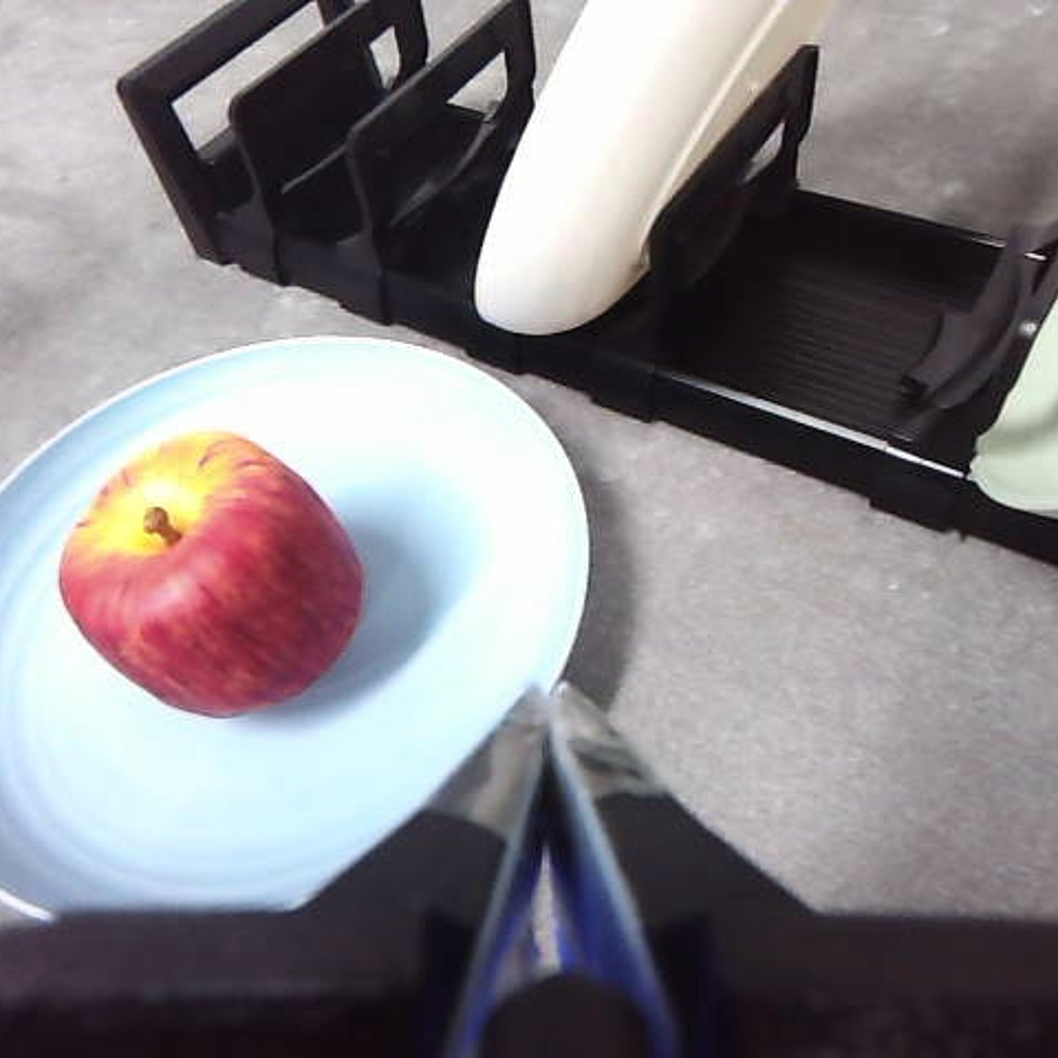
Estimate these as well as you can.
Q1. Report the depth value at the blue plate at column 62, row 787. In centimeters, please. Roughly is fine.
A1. The depth is 27 cm.

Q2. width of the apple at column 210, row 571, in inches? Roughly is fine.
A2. That'd be about 3 in.

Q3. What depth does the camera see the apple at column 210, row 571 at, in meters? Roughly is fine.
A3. 0.23 m from the camera.

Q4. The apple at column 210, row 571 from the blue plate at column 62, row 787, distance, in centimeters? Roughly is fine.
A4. It's about 9 cm.

